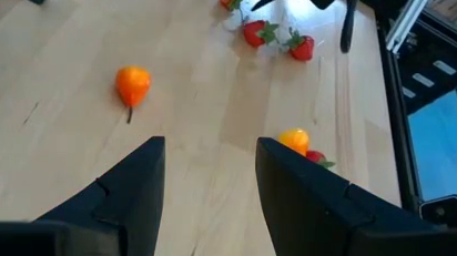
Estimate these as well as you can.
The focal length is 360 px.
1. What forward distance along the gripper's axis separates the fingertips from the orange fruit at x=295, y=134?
About 22.9 centimetres along the axis.
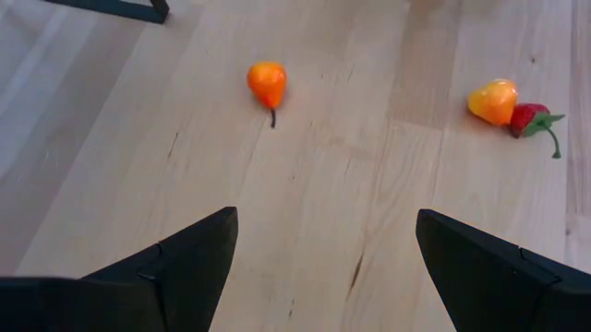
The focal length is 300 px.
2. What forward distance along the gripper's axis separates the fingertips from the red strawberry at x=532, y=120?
About 12.3 centimetres along the axis.
